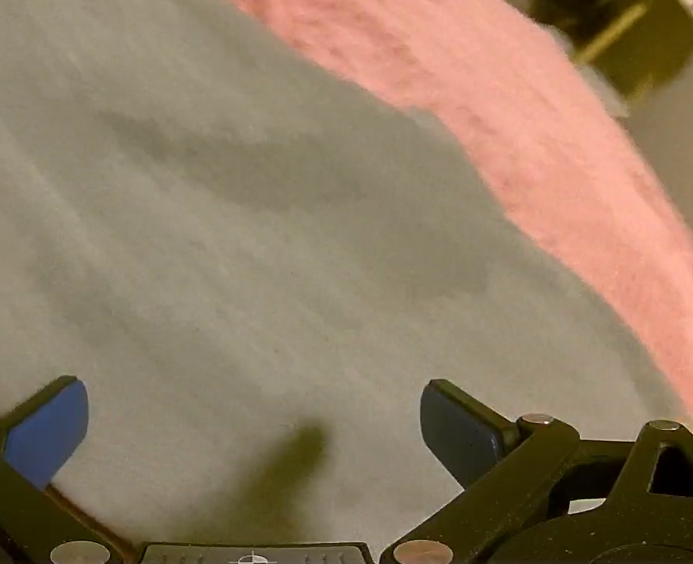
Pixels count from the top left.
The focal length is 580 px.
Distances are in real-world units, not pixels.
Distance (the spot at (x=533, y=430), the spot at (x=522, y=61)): 46.5 cm.
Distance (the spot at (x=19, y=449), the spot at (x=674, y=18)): 198.9 cm.
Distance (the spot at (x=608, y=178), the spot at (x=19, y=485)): 49.3 cm.
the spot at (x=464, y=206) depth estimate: 27.9 cm.
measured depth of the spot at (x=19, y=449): 9.2 cm.
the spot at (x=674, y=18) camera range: 150.5 cm.
